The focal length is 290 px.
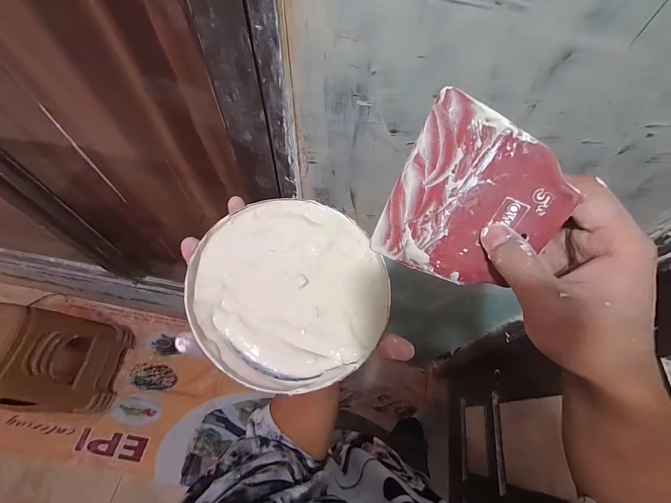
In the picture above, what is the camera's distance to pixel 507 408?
0.886m

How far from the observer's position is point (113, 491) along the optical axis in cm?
113.4

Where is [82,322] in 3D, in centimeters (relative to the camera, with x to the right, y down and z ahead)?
(-99.0, 27.7, 113.5)

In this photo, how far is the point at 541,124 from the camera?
0.344 meters

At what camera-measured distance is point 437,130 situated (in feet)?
0.645

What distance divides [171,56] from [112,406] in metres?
1.408

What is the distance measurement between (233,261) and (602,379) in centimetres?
25.2

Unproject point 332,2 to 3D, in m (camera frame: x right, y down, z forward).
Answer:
(-0.003, -0.244, 0.284)

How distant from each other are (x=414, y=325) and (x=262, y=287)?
0.787m

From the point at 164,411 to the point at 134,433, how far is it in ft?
0.428

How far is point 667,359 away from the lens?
1.580 ft

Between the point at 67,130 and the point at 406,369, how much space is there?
1549 mm

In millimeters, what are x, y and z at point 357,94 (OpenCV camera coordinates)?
(27, -194, 360)

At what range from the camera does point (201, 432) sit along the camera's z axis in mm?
1256

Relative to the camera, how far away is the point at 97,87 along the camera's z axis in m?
0.807

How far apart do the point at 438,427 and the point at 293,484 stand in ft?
3.884

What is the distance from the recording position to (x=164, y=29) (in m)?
0.616

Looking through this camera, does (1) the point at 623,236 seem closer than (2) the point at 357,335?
Yes

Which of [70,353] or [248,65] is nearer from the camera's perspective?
[248,65]

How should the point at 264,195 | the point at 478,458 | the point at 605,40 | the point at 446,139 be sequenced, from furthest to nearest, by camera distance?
the point at 478,458
the point at 264,195
the point at 605,40
the point at 446,139

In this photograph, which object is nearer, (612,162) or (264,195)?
(612,162)

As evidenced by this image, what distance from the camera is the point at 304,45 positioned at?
1.056ft

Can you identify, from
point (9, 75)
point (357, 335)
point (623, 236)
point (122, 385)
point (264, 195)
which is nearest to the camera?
point (623, 236)
